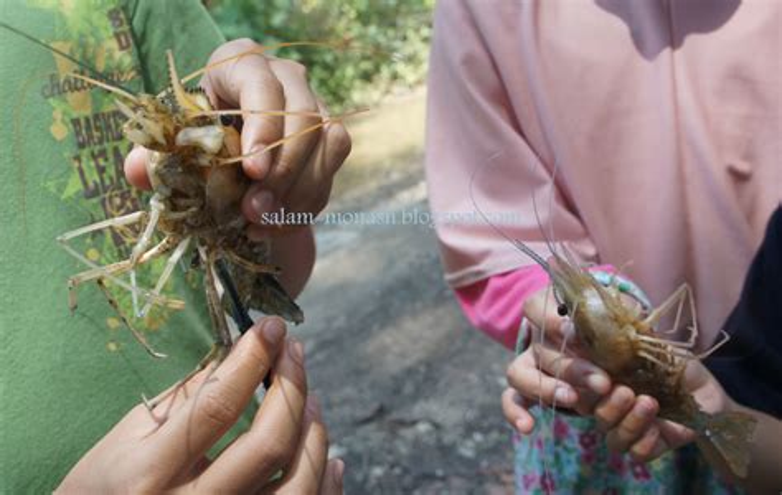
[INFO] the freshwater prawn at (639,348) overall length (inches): 8.3
